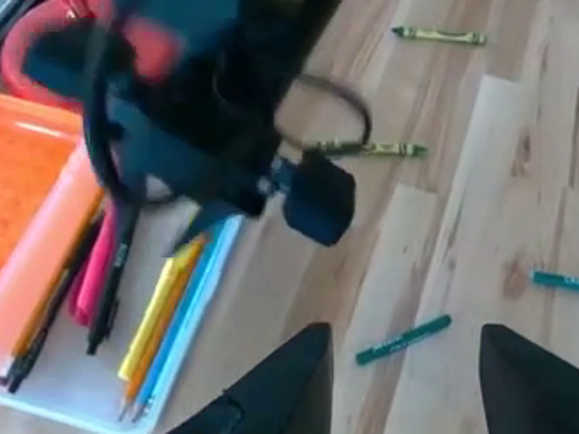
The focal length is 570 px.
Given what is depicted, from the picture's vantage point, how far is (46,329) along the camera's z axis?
0.412 meters

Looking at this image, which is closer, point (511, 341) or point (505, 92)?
point (511, 341)

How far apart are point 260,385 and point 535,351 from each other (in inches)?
1.73

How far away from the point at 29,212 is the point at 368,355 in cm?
27.8

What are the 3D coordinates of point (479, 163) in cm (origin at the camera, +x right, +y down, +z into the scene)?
(16.1, -4.5, 47.1)

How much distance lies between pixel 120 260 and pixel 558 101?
398mm

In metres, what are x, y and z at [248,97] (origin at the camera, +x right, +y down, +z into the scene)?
(-0.019, -0.057, 0.283)

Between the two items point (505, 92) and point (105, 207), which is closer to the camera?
point (105, 207)

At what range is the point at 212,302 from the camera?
42.0cm

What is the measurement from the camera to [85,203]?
450 millimetres

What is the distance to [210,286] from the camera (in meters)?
0.415

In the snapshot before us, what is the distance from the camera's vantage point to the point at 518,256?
42.5cm

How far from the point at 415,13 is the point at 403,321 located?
0.323 m

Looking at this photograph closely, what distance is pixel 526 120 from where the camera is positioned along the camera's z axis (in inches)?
19.37

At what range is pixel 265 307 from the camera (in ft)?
1.365

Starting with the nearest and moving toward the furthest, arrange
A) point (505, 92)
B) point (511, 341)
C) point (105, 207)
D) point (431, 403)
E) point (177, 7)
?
point (511, 341), point (177, 7), point (431, 403), point (105, 207), point (505, 92)

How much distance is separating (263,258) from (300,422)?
1.196 feet

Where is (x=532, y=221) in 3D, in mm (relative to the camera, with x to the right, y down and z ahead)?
(195, 3, 440)

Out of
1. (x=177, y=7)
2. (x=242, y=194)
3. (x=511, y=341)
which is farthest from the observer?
(x=242, y=194)

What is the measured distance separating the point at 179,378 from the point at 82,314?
0.082 metres

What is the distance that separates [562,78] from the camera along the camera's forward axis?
51.6cm

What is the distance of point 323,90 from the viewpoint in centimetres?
51.9

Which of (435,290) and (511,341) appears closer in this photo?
(511,341)
